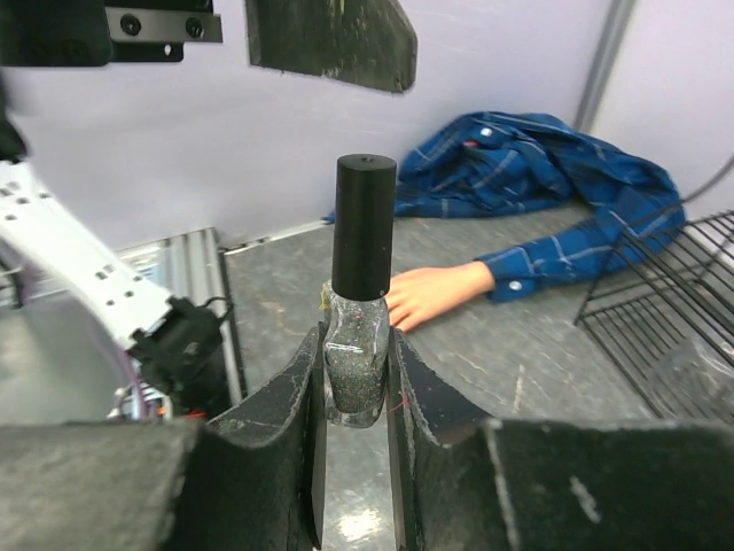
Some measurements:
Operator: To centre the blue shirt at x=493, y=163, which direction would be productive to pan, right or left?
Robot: right
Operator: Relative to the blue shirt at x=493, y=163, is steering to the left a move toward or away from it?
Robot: away from
